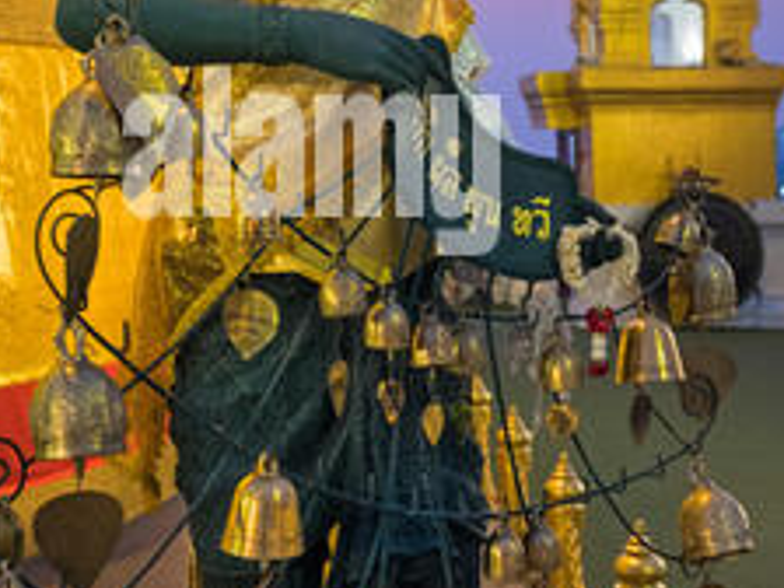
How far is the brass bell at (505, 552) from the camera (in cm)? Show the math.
Endpoints: (505, 526), (505, 585)
Real span ≈ 8.4 cm
Apparent span = 585 - 526 = 59 px
Focal length ≈ 1280 px
Distance from the camera = focal length * real span / apparent span = 1280 * 8.4 / 59 = 182.2 cm
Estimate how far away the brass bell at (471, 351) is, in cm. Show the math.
Endpoints: (470, 319), (475, 375)
Real span ≈ 8.2 cm
Apparent span = sqrt((475 - 470)^2 + (375 - 319)^2) = 56 px
Distance from the camera = focal length * real span / apparent span = 1280 * 8.2 / 56 = 187.4 cm
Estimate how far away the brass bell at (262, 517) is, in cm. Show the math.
Endpoints: (264, 454), (263, 567)
Real span ≈ 12.8 cm
Apparent span = sqrt((264 - 263)^2 + (567 - 454)^2) = 113 px
Distance from the camera = focal length * real span / apparent span = 1280 * 12.8 / 113 = 145.0 cm
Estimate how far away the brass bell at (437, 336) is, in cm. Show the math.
Endpoints: (434, 310), (434, 369)
Real span ≈ 7.8 cm
Apparent span = 369 - 310 = 59 px
Distance from the camera = focal length * real span / apparent span = 1280 * 7.8 / 59 = 169.2 cm
